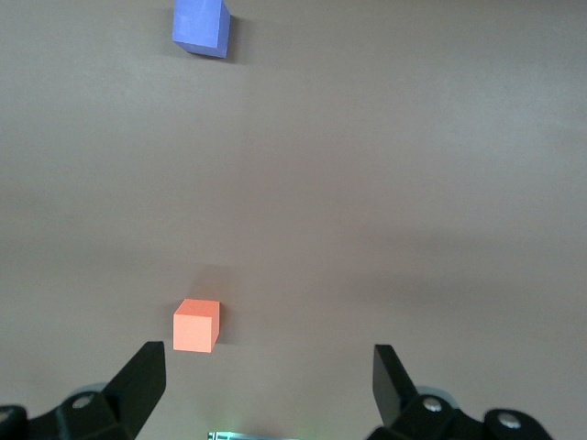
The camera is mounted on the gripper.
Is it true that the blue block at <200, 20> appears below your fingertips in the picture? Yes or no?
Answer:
no
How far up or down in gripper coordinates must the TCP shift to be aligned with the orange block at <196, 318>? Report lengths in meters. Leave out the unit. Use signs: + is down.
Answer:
0.138
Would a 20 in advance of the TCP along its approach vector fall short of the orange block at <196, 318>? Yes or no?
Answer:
no
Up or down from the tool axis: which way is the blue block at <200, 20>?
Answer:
up
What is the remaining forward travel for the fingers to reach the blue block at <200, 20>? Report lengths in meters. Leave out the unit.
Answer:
0.329
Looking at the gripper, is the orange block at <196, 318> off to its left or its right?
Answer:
left
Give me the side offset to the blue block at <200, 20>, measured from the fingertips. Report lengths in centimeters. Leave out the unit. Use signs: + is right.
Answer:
-11.0
